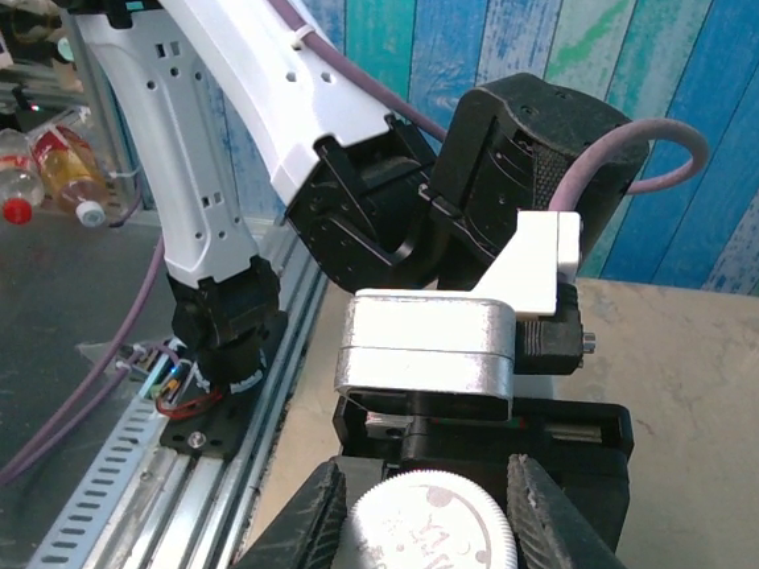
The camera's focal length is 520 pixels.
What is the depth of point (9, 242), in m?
0.68
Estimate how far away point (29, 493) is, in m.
0.43
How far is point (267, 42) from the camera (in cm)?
24.9
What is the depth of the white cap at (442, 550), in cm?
8.2
